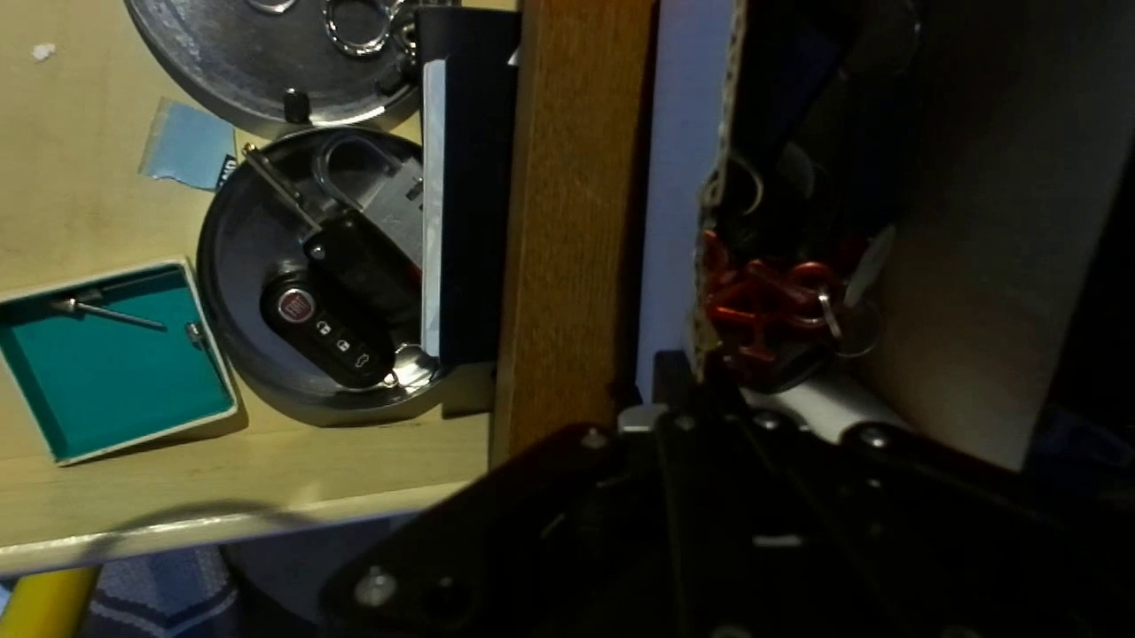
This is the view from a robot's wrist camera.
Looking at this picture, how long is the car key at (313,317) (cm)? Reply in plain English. The estimate for the length of the car key at (313,317) is 6.7 cm.
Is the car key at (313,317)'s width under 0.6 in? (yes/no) no
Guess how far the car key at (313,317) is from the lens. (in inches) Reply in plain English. Seen from the camera, the car key at (313,317) lies at a depth of 11.3 in.
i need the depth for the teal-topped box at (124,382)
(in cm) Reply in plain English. The z-distance from the camera to the teal-topped box at (124,382) is 27.4 cm.
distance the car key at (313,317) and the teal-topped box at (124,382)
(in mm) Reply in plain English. The car key at (313,317) and the teal-topped box at (124,382) are 80 mm apart.
